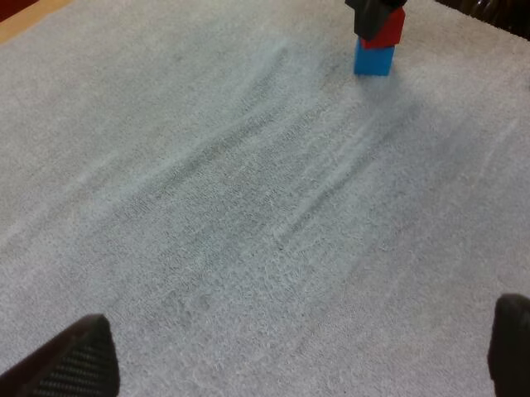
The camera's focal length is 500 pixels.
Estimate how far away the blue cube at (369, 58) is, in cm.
54.1
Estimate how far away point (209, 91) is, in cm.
55.0
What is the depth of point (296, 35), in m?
0.61
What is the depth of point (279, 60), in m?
0.58
